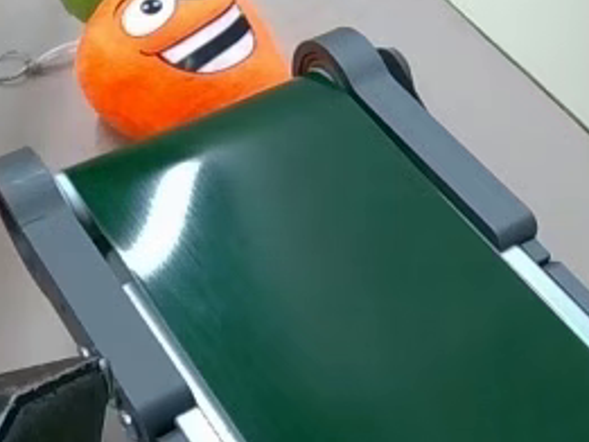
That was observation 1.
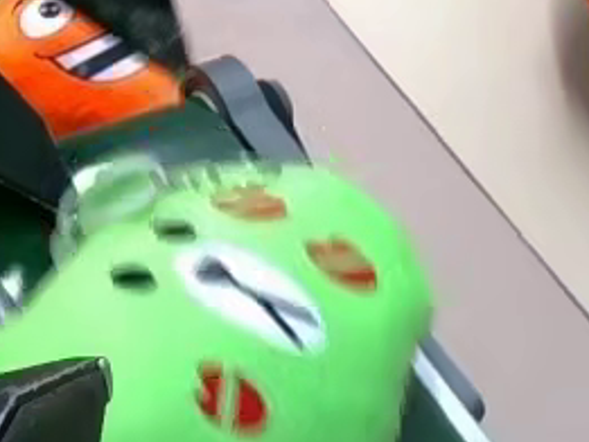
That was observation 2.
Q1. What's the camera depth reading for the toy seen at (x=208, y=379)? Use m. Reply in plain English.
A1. By my estimate, the toy seen at (x=208, y=379) is 0.169 m from the camera.

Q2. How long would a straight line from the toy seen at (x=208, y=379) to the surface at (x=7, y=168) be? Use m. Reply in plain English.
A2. The direct distance between the toy seen at (x=208, y=379) and the surface at (x=7, y=168) works out to 0.093 m.

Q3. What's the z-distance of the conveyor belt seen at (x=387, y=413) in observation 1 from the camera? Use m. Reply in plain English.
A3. Looking through the camera, the conveyor belt seen at (x=387, y=413) in observation 1 is about 0.188 m away.

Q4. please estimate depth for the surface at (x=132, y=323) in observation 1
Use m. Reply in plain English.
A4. Along the camera's viewing axis, the surface at (x=132, y=323) in observation 1 is 0.198 m out.

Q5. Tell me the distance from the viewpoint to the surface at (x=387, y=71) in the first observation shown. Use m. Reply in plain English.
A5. The surface at (x=387, y=71) in the first observation shown appears at a camera distance of 0.265 m.

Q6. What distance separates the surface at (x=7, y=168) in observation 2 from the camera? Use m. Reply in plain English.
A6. From the lens, the surface at (x=7, y=168) in observation 2 is about 0.230 m away.

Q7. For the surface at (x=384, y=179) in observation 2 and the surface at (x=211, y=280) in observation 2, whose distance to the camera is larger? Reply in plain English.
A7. Of the two, the surface at (x=384, y=179) in observation 2 and the surface at (x=211, y=280) in observation 2, the farther is the surface at (x=384, y=179) in observation 2.

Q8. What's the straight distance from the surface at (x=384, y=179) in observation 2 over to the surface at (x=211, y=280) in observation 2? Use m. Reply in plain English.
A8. As the crow flies, the surface at (x=384, y=179) in observation 2 to the surface at (x=211, y=280) in observation 2 is 0.181 m.

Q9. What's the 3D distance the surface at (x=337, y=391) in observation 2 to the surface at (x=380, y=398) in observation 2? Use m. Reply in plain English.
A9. The real-world distance between the surface at (x=337, y=391) in observation 2 and the surface at (x=380, y=398) in observation 2 is approximately 0.013 m.

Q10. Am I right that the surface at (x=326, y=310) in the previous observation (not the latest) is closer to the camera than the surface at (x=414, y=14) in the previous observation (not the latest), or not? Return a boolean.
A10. true

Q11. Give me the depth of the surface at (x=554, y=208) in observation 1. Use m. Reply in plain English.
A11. Seen from the camera, the surface at (x=554, y=208) in observation 1 lies at a depth of 0.318 m.

